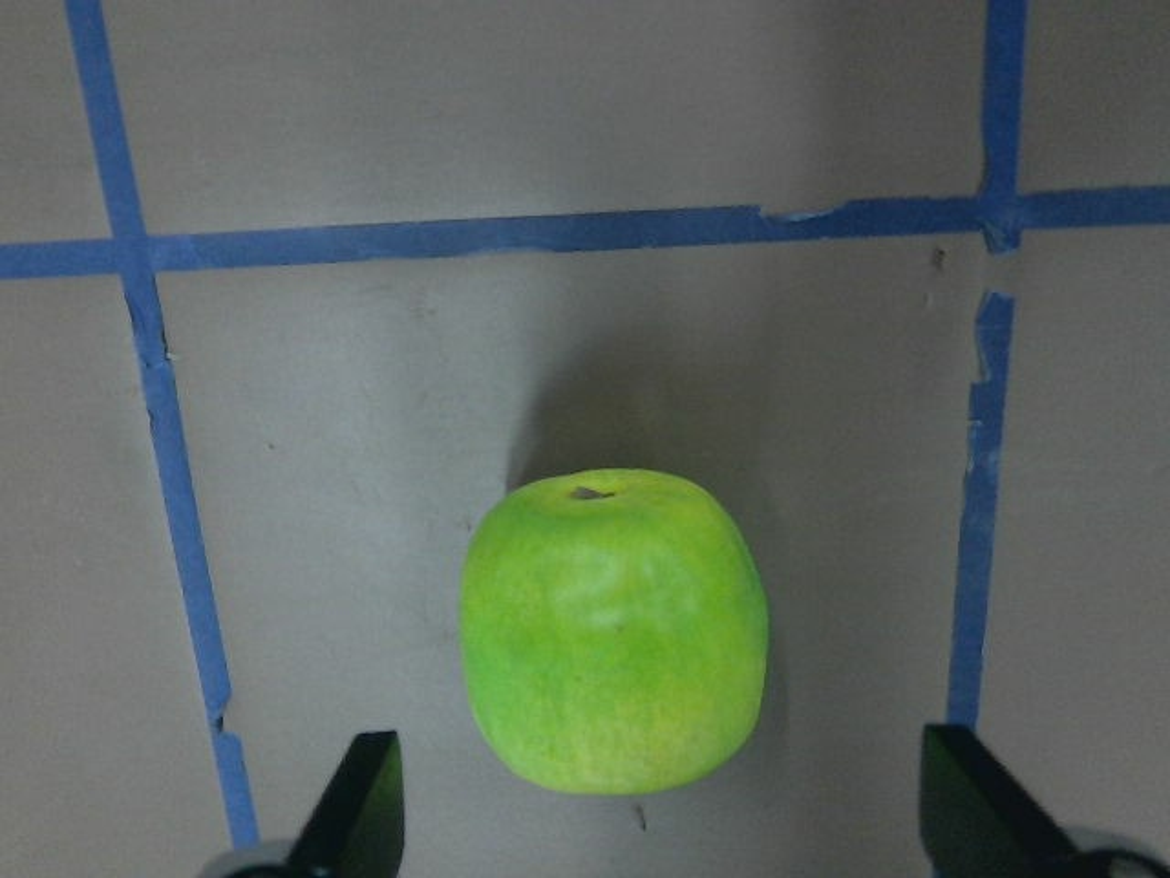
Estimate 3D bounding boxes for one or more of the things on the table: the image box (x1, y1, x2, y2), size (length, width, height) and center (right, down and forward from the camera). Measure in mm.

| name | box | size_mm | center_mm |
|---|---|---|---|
| green apple | [461, 468, 768, 794] | [70, 60, 77] | [8, 40, 218] |

